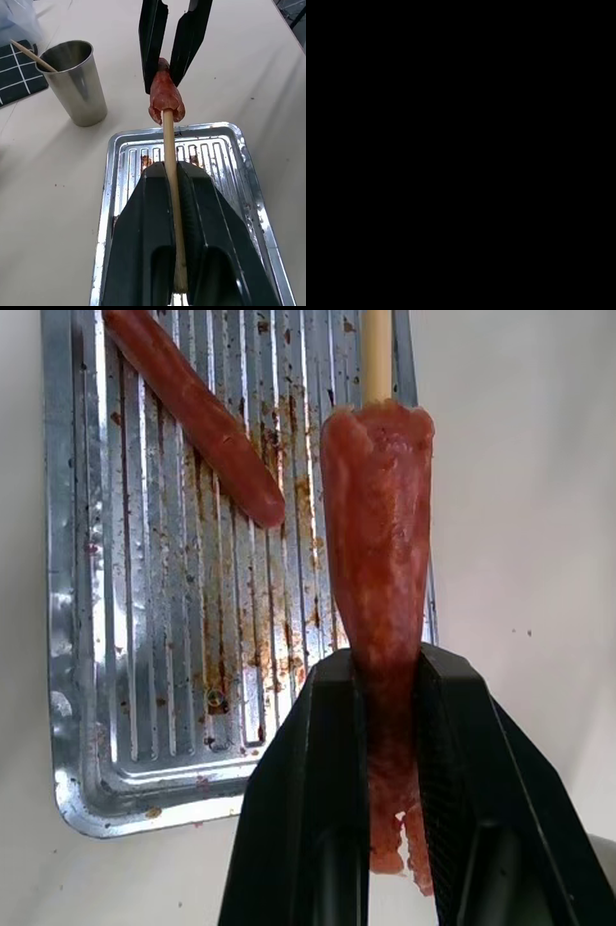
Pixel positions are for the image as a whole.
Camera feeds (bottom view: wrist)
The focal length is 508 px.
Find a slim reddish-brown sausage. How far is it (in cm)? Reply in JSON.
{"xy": [377, 554], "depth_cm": 8.2}
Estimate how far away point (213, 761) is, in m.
0.184
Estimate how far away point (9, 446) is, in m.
0.173
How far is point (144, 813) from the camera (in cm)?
17.3
